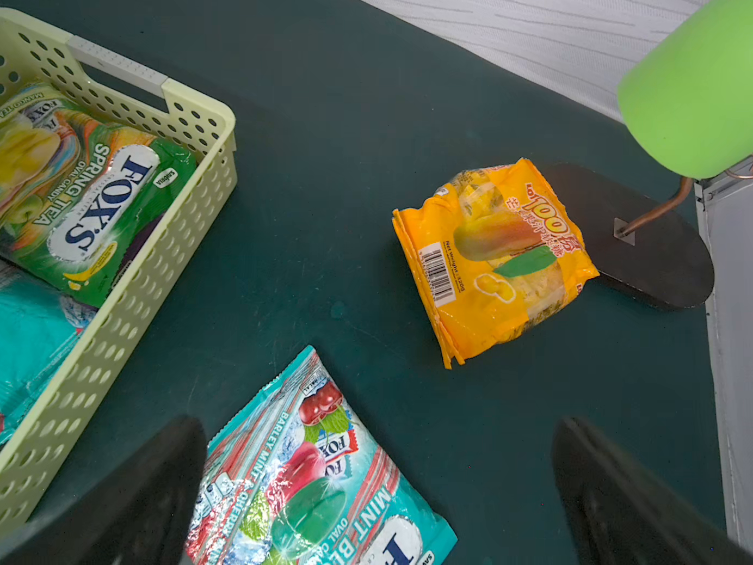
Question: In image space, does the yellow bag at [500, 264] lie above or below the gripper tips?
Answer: above

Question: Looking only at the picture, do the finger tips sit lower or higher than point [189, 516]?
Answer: higher

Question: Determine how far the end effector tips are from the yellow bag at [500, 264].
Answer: 25.8 cm

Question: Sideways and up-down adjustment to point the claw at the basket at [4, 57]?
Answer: left by 30.2 cm; up by 7.3 cm

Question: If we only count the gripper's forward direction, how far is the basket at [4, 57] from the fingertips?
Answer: 25.7 cm

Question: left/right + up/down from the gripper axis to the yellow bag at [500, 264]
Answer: right by 11.1 cm; down by 8.2 cm

